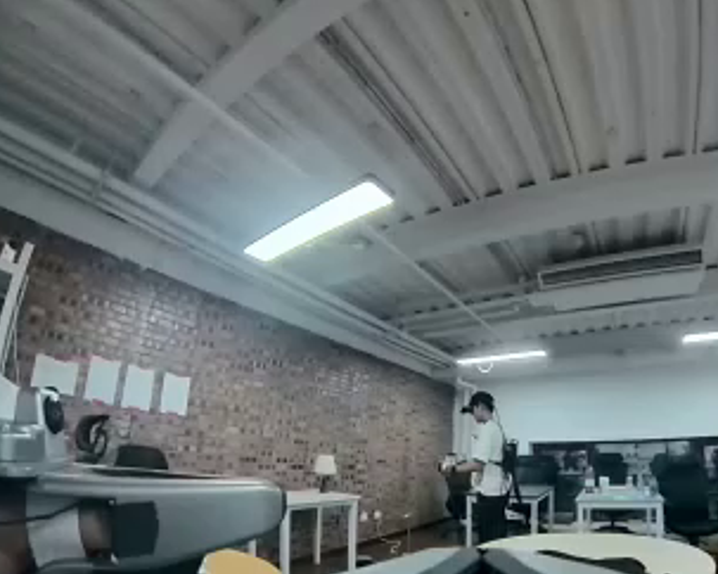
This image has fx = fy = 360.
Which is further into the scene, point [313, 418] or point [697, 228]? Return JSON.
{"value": "point [313, 418]"}
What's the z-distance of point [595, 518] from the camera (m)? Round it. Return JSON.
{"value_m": 3.5}
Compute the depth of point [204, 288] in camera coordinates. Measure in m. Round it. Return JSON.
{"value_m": 3.1}
